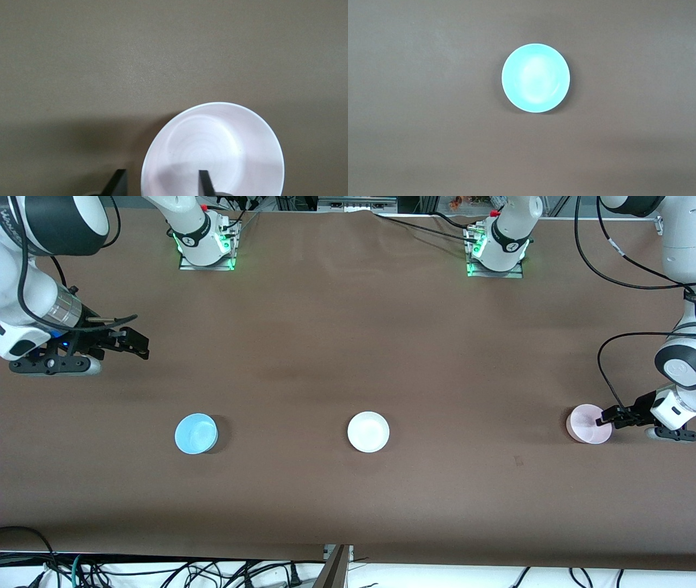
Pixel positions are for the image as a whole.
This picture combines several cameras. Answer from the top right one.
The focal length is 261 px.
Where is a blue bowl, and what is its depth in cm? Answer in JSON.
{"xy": [535, 78], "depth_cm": 48.5}
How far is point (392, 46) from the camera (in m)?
0.489
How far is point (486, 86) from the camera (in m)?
0.501
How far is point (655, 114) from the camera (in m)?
0.506
